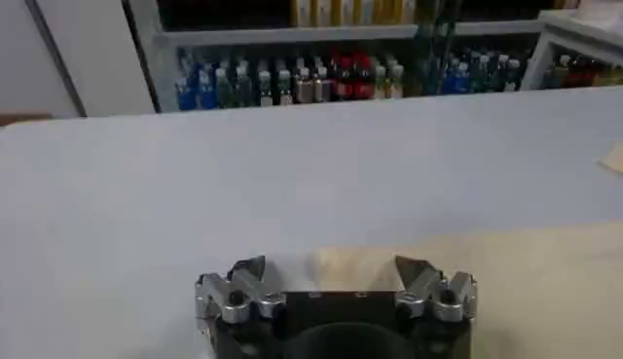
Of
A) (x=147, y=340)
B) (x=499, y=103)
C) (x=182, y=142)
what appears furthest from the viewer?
(x=499, y=103)

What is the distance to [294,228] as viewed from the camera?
0.855 ft

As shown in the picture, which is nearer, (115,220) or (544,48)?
(115,220)

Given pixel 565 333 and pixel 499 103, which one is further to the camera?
pixel 499 103

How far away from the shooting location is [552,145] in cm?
36.4

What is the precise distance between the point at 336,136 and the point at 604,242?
258 millimetres

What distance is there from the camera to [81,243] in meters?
0.247

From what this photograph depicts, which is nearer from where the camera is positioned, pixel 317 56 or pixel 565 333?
pixel 565 333

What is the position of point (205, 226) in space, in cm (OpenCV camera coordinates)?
(-8.7, 3.5, 26.2)

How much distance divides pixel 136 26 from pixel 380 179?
97.7 cm

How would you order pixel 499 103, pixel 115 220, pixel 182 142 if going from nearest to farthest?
pixel 115 220 < pixel 182 142 < pixel 499 103

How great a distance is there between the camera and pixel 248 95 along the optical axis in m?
1.197

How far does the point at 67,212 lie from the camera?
27.5 centimetres

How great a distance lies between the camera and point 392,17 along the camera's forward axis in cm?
111.2

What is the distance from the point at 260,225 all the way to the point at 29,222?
19.1 cm

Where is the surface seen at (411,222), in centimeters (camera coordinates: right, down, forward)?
(8.1, 3.2, 26.6)

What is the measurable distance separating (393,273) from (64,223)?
26.6 cm

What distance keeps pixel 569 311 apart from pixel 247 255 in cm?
21.7

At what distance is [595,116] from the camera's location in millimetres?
420

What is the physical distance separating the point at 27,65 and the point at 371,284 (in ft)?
6.931

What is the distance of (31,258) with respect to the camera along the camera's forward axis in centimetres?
23.6

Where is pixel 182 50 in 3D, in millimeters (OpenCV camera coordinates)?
(-511, -521, 1252)

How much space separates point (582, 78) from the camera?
1304 millimetres
